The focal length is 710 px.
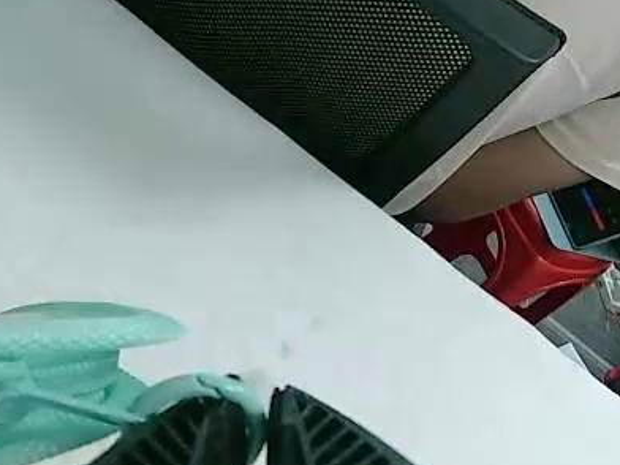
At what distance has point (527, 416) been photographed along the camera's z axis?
445 mm

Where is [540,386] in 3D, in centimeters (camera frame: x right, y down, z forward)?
(15.1, 10.1, 46.6)

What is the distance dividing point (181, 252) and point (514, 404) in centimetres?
23.1

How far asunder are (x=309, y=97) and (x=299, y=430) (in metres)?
0.376

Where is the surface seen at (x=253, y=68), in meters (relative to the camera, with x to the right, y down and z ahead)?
(-0.037, -0.107, 0.476)

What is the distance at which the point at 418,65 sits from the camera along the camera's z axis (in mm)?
421

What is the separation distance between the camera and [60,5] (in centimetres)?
42.6

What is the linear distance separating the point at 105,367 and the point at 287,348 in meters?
0.243

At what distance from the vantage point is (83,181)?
366mm

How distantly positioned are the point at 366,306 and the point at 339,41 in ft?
0.517

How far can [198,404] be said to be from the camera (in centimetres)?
11.9

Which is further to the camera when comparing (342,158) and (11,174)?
(342,158)

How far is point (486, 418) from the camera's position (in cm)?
42.5

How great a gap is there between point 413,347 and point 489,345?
0.214ft

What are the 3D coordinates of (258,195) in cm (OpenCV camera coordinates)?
(-3.1, -2.2, 42.6)

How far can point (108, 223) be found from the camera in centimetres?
36.0

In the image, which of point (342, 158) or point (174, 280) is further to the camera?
point (342, 158)

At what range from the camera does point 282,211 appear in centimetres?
42.9

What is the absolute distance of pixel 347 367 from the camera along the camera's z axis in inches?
15.34

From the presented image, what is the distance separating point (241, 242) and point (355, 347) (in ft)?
0.286
